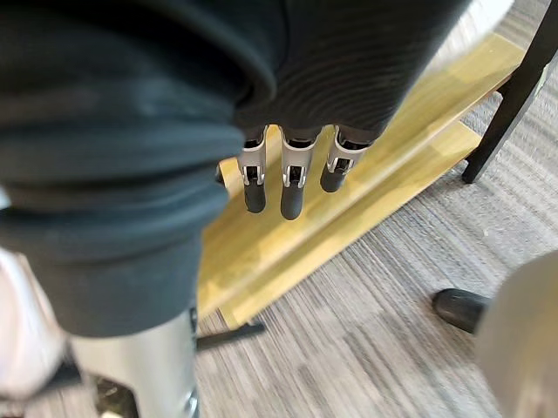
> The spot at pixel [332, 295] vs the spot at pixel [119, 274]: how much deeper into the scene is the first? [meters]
0.498
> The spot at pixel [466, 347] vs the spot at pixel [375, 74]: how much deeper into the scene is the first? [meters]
0.384
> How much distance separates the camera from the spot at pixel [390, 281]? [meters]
0.510
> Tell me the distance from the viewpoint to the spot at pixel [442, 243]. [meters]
0.489
